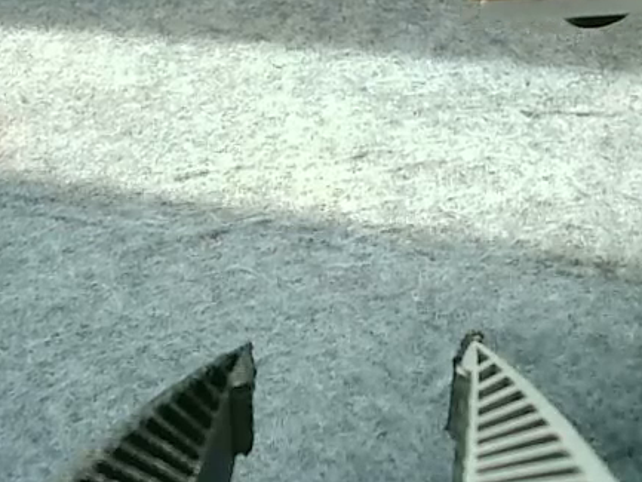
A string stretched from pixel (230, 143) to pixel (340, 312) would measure 8 cm.
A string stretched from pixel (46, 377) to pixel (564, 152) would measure 19 cm.
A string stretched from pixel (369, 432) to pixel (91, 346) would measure 9 cm.
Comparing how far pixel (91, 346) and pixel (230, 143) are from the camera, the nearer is pixel (91, 346).
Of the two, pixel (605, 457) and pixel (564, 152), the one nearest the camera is pixel (605, 457).
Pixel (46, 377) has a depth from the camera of 21 cm.
